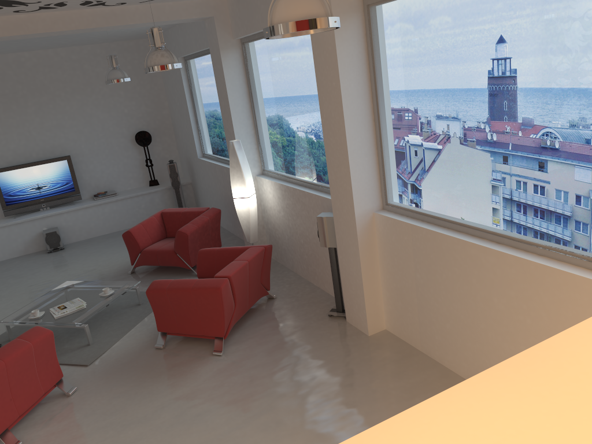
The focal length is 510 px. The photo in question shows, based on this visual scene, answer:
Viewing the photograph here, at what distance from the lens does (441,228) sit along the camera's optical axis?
158 inches

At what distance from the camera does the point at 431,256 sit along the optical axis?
13.4 feet

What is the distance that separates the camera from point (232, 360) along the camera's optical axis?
15.9ft

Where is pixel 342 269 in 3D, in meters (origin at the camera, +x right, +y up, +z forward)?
(0.46, -0.47, 5.07)

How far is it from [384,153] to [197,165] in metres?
5.86

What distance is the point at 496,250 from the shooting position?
3444 millimetres

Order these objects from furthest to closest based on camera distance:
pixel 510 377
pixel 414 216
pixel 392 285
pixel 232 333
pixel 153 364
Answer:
pixel 232 333 > pixel 153 364 > pixel 392 285 > pixel 414 216 > pixel 510 377

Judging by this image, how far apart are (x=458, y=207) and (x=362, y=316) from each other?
5.24 feet

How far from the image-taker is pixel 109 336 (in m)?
5.70

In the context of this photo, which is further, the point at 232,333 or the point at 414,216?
the point at 232,333

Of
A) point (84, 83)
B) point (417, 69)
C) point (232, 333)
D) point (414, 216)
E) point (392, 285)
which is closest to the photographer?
point (417, 69)

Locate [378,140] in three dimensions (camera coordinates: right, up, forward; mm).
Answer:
(722, 717, 4491)

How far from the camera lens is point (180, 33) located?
28.0 feet

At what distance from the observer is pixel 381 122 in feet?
14.5

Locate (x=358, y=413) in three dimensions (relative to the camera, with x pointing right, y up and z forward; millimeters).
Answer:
(471, -1449, 3888)

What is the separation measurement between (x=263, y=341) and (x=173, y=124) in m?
6.73

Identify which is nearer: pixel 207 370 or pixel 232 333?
pixel 207 370

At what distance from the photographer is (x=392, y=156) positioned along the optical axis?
174 inches

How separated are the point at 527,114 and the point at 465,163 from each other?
25.2 inches

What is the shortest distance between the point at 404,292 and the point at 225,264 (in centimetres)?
217

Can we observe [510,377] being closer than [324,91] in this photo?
Yes

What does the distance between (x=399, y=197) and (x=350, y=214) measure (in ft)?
1.55

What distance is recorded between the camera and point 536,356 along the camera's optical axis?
4.45 ft
